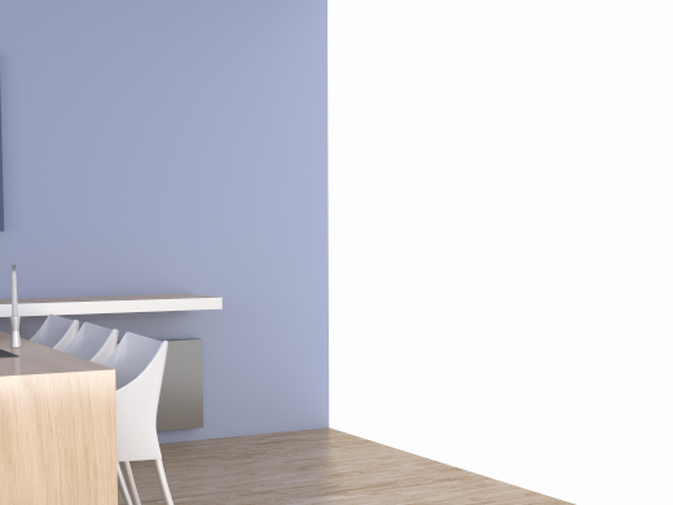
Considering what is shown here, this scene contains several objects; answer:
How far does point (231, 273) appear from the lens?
6.62 metres

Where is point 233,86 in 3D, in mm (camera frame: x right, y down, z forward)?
(-586, -943, 6610)

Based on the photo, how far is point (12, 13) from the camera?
6.02 metres

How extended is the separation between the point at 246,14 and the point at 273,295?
1616 mm

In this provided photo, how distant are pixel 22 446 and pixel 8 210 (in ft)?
8.29

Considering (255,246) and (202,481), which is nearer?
(202,481)

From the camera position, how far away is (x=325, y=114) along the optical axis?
689cm

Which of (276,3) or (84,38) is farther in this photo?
(276,3)

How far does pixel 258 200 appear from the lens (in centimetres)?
669

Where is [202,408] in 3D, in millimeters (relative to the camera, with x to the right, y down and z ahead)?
(-758, 883, 6455)

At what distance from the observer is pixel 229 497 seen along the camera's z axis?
16.6 feet

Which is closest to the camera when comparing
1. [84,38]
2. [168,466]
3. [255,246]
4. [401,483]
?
[401,483]

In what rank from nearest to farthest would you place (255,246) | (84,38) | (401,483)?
1. (401,483)
2. (84,38)
3. (255,246)

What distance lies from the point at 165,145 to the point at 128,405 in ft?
8.59

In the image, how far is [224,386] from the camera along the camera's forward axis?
6.60 metres

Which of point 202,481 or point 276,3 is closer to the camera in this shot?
point 202,481

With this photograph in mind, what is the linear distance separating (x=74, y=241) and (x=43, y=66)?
93 centimetres

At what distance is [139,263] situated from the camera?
6.35 metres

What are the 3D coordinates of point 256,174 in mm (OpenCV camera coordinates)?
(-461, -450, 6688)

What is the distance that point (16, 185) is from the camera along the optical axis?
6033mm

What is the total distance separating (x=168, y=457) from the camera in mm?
6003

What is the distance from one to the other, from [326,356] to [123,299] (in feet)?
4.91

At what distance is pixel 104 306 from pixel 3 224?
27.4 inches
